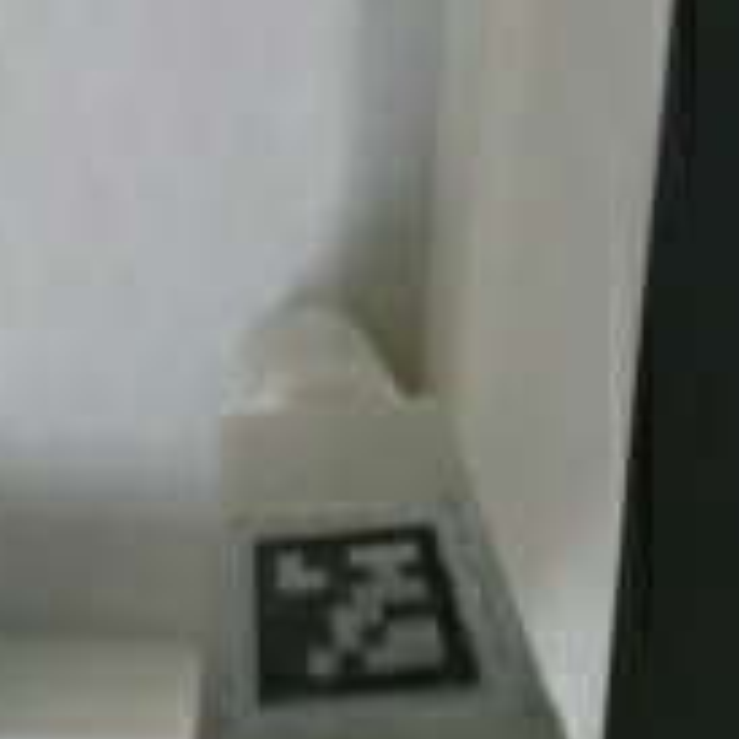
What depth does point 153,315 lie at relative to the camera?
0.144 m

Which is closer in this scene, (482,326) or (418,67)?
(482,326)

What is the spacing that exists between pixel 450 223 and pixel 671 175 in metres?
0.048

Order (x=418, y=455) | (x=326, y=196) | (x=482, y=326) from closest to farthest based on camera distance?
(x=418, y=455) < (x=482, y=326) < (x=326, y=196)

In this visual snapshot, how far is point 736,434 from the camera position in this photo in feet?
0.549

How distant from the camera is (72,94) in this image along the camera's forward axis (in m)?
0.138

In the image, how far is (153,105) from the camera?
0.462ft

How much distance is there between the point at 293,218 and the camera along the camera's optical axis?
147 mm

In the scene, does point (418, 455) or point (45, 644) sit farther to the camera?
point (45, 644)

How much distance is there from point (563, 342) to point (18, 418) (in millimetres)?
90

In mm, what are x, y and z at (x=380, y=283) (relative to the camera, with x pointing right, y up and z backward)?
(2, 9, -151)

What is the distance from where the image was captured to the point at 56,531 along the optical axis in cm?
14.4

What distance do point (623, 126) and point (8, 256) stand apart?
0.321ft

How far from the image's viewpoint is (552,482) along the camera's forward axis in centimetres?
13.1

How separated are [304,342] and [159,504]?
0.105 ft

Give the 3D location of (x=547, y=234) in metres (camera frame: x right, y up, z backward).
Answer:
(0.026, 0.011, -0.127)

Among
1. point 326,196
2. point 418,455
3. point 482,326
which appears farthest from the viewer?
point 326,196

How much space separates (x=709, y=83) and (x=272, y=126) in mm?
79

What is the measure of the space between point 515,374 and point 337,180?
0.038m

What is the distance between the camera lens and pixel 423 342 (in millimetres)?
152

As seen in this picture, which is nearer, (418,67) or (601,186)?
(601,186)

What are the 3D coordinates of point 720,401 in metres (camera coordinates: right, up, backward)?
(0.066, -0.004, -0.166)

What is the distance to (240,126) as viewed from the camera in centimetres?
14.4
